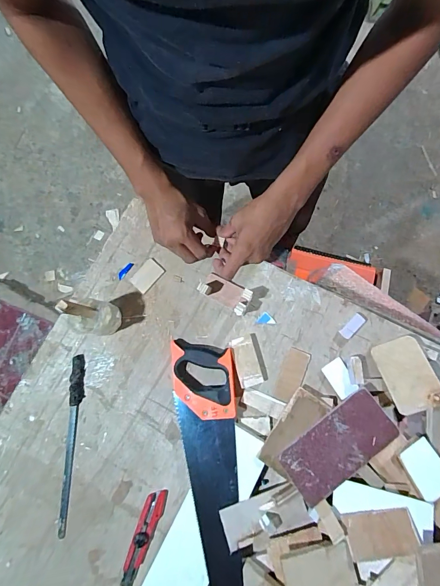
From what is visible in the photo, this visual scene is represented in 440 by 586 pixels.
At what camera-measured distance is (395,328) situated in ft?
2.135

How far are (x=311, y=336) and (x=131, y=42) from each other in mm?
545

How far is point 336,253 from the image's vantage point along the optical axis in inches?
54.17

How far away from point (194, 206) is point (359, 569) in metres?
0.628

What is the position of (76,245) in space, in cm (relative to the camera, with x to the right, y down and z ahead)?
(-61.7, -20.9, 145.8)

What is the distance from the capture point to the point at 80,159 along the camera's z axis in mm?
1507

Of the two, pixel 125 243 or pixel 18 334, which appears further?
pixel 18 334

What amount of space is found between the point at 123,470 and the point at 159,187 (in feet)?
1.697

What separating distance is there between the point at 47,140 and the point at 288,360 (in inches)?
59.77

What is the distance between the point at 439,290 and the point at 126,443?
4.276 ft

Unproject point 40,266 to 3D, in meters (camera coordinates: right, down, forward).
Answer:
(-0.756, -0.116, 1.447)

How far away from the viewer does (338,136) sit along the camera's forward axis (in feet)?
1.322

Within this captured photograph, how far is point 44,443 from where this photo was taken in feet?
2.197

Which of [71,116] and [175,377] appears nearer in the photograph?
[175,377]

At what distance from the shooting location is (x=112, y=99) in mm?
428

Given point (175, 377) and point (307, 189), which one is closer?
point (307, 189)

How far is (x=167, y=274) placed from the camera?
696mm

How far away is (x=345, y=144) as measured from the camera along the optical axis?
0.409 m

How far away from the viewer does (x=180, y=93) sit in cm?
33.7

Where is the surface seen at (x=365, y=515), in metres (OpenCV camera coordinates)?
(0.234, 0.356, 0.564)

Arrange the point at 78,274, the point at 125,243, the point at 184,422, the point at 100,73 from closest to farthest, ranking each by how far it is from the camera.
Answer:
1. the point at 100,73
2. the point at 184,422
3. the point at 125,243
4. the point at 78,274

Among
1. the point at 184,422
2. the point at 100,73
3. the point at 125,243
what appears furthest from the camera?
the point at 125,243

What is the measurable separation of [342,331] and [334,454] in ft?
0.699
